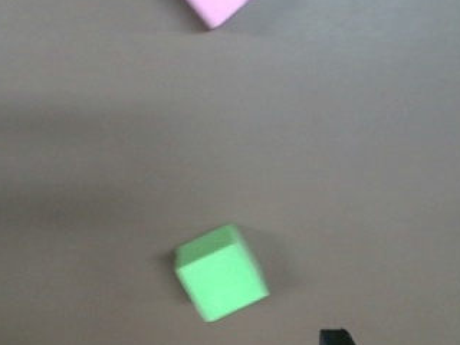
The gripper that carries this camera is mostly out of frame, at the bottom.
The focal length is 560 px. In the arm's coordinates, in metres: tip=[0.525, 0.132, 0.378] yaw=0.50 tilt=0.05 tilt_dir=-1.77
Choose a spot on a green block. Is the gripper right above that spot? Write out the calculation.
Green block: at (217, 269)
Spot straight below the gripper: (192, 136)
Offset right in the picture ~ 0.022 m
Offset up in the picture ~ -0.111 m
Picture right, in the arm's axes = (cos(yaw), sin(yaw)) = (cos(0.50), sin(0.50)) = (0.878, 0.479)
Picture up, in the arm's axes = (-sin(yaw), cos(yaw)) = (-0.479, 0.878)
Move = offset right * picture right + offset up * picture up = 0.022 * (0.878, 0.479) + (-0.111) * (-0.479, 0.878) = (0.072, -0.087) m
Target = tip + move = (0.525, 0.132) + (0.072, -0.087) = (0.597, 0.045) m
Length of the move = sqrt(0.072**2 + (-0.087)**2) = 0.113 m
Lined up (within 0.02 m)? 0.113 >= 0.02, so no
